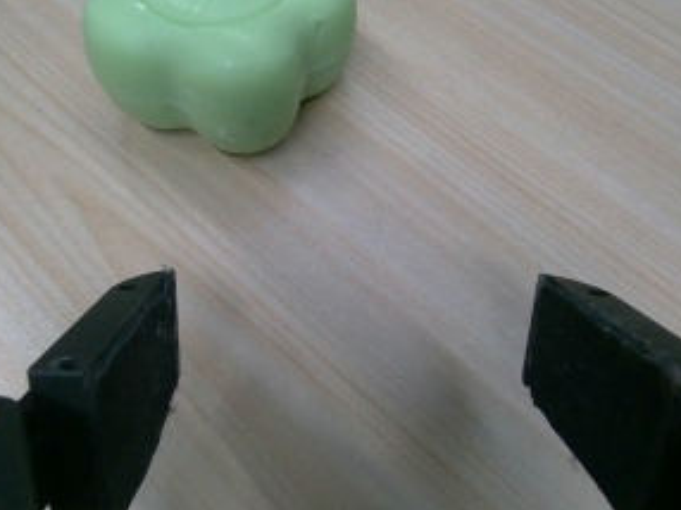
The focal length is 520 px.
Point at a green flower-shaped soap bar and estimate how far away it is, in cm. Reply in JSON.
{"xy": [213, 51], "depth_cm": 11.0}
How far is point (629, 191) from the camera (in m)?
0.140
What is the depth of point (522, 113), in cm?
14.8
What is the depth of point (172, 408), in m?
0.118
